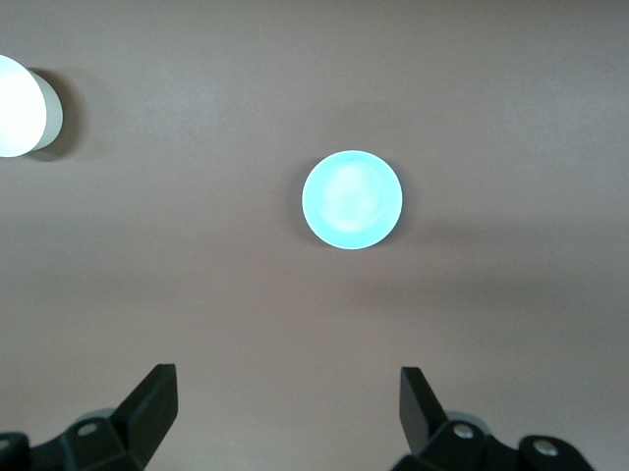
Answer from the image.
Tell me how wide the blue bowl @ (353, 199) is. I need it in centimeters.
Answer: 12.2 centimeters.
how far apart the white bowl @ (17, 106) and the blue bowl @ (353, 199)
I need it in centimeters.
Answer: 43.7 centimeters.
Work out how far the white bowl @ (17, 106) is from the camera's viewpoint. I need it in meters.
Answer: 0.470 meters.
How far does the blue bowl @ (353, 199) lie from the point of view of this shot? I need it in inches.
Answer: 19.4 inches.
